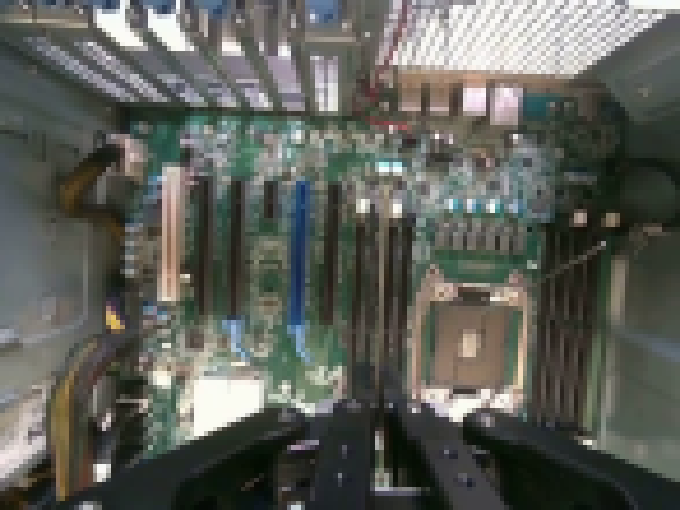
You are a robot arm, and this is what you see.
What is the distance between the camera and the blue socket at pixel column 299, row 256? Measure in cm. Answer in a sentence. The camera sees the blue socket at pixel column 299, row 256 at a depth of 26.5 cm.
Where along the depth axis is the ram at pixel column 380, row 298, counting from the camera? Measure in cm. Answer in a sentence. The estimated depth of the ram at pixel column 380, row 298 from the camera is 27.0 cm.
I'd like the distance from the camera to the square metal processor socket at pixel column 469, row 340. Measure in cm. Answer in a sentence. Looking through the camera, the square metal processor socket at pixel column 469, row 340 is about 27.6 cm away.
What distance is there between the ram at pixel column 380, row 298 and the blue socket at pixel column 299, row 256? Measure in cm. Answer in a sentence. The direct distance between the ram at pixel column 380, row 298 and the blue socket at pixel column 299, row 256 works out to 5.8 cm.
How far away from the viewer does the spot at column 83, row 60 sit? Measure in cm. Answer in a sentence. The camera sees the spot at column 83, row 60 at a depth of 19.2 cm.
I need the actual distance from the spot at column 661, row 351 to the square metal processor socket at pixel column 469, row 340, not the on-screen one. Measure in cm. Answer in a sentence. From the spot at column 661, row 351 to the square metal processor socket at pixel column 469, row 340 it is 10.6 cm.
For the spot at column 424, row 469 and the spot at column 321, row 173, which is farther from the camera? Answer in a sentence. Comparing the spot at column 321, row 173 and the spot at column 424, row 469, the more distant object is the spot at column 321, row 173.
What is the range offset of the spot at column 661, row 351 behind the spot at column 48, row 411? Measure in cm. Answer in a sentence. Measured from the camera, the spot at column 661, row 351 sits behind the spot at column 48, row 411 by 4.8 cm.
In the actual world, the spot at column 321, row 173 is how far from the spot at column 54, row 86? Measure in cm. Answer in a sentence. Measured in 3D, the distance from the spot at column 321, row 173 to the spot at column 54, row 86 is 14.8 cm.
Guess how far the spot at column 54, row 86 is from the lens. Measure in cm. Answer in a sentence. The spot at column 54, row 86 is at a depth of 20.7 cm.
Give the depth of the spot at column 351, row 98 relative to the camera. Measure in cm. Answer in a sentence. The camera is separated from the spot at column 351, row 98 by 23.3 cm.
